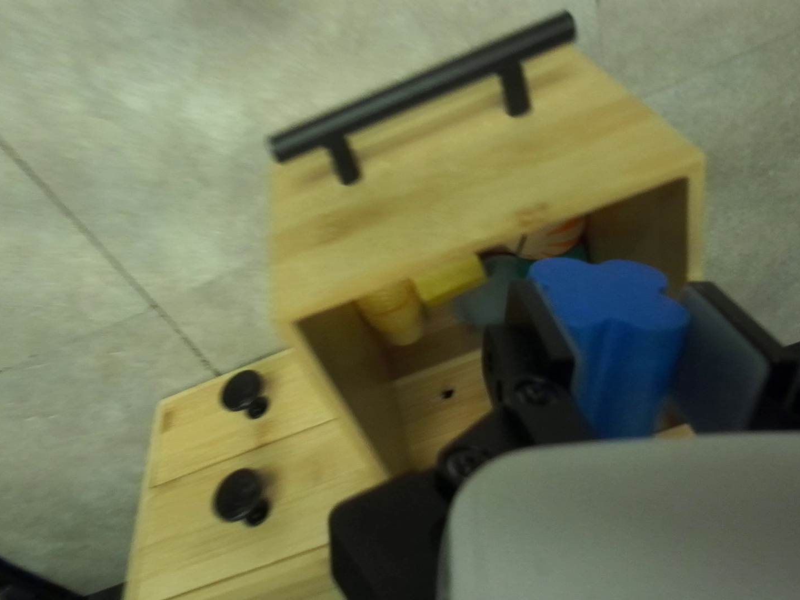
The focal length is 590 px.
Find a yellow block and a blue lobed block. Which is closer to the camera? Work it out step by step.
Yellow block: at (448, 281), depth ≈ 34.0 cm
Blue lobed block: at (613, 334), depth ≈ 14.7 cm
Compare the depths: 14.7 < 34.0
Answer: blue lobed block
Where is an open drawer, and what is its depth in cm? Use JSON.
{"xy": [493, 190], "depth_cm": 21.6}
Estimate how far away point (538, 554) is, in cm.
6.8
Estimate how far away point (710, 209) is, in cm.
39.4
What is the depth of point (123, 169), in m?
0.324
